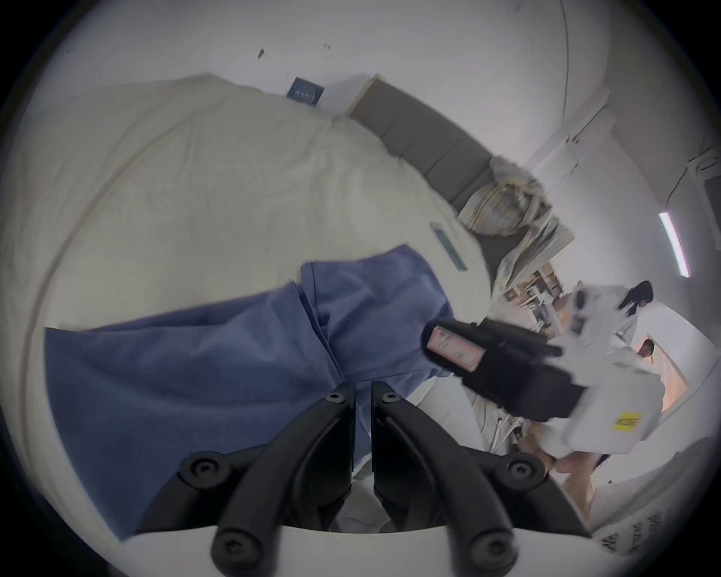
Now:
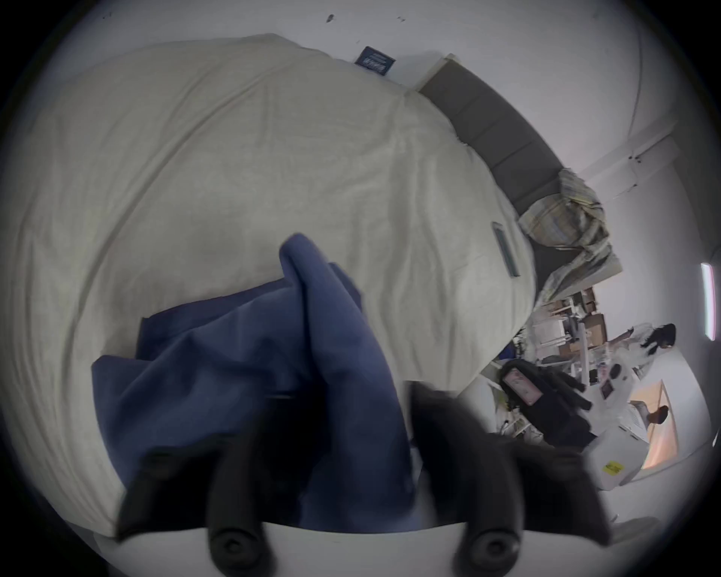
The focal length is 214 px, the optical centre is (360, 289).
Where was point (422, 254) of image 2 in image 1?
[346, 256]
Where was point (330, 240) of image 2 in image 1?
[242, 250]
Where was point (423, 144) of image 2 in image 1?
[348, 159]
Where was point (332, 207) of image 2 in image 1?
[246, 221]
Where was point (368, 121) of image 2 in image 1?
[290, 144]
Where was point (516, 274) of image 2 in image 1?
[464, 268]
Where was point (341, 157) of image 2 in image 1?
[258, 177]
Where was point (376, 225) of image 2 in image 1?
[292, 233]
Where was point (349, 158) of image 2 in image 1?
[266, 177]
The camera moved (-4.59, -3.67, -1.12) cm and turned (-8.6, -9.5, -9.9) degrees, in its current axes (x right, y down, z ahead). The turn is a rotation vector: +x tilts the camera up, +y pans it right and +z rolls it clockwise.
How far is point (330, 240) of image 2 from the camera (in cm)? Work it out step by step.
Match in image 1: (242, 250)
Lens distortion: too large to triangulate
Depth by eye ~ 21.3 cm
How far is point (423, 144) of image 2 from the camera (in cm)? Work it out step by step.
Match in image 1: (348, 159)
Lens distortion: too large to triangulate
Depth by eye ~ 42.3 cm
